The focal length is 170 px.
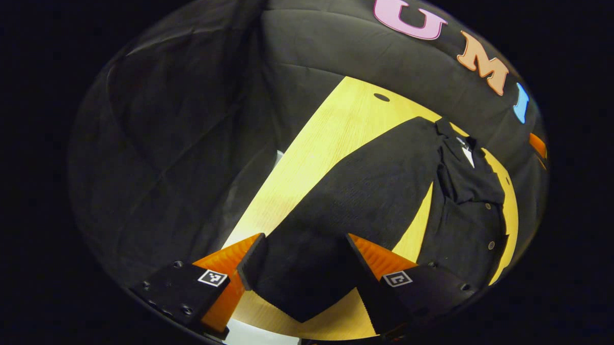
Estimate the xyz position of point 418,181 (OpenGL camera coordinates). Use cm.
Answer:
(15.8, -1.5, -19.0)

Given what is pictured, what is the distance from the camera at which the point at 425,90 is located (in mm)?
435

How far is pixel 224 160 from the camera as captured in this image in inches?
19.53

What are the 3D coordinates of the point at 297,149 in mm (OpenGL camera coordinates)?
(-12, 32, -200)

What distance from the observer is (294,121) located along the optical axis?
0.76m

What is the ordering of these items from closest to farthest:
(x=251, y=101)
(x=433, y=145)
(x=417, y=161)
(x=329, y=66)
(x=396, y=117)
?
(x=417, y=161), (x=433, y=145), (x=396, y=117), (x=329, y=66), (x=251, y=101)

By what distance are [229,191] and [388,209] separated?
553mm

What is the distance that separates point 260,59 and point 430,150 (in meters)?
0.71

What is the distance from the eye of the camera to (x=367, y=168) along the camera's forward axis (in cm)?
19.0

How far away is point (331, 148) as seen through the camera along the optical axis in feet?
0.69

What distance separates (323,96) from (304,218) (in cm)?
61.9

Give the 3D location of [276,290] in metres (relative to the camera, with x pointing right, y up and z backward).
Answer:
(-0.024, -0.108, -0.094)

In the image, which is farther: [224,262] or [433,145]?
[433,145]

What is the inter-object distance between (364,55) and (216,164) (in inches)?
27.13

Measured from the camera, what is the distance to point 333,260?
4.69 inches

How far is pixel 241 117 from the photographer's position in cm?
52.9

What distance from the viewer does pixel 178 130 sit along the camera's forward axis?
27.4 cm

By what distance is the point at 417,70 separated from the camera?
38.3cm

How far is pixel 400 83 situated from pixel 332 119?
1.583 ft

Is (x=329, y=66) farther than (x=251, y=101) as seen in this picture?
No

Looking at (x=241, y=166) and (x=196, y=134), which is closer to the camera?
(x=196, y=134)

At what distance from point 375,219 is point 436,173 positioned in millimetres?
165

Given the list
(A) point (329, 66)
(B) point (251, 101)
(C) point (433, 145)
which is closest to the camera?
(C) point (433, 145)
